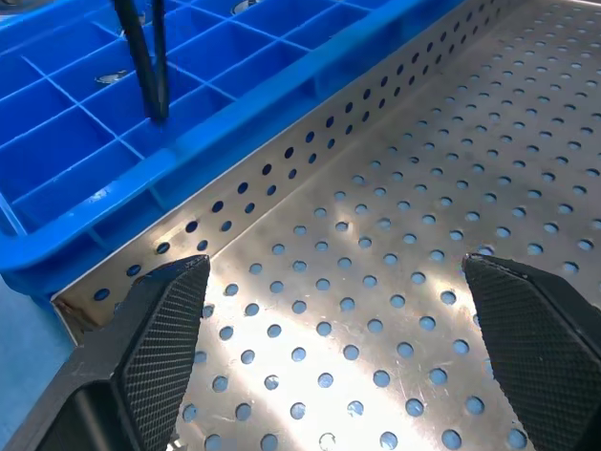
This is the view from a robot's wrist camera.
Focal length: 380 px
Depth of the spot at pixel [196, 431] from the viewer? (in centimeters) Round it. 15 centimeters
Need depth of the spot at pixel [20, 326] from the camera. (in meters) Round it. 0.18 meters
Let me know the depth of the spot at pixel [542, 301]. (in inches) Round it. 3 inches
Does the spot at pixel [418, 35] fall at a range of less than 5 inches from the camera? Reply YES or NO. NO
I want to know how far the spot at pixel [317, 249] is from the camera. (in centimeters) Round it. 20 centimeters
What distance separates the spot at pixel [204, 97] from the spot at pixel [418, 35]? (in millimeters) 141 millimeters
